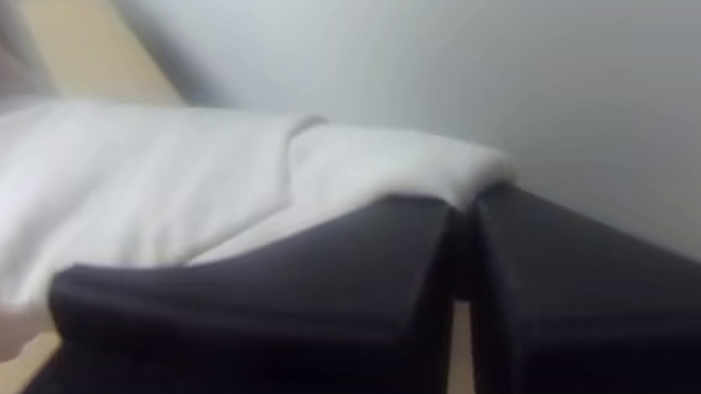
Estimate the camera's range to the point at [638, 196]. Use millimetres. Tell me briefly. Somewhere near 508 mm.
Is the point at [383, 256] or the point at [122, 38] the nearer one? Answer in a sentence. The point at [383, 256] is in front.
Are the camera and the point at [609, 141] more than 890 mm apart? No.
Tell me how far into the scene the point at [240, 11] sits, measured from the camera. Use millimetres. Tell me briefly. Estimated at 778 mm.
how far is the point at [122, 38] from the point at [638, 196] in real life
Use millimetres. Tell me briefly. ~678 mm
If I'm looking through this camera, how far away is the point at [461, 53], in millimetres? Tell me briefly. Roughly 572 mm from the viewpoint.
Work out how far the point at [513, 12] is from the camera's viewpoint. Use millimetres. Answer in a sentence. It's 516 mm away.
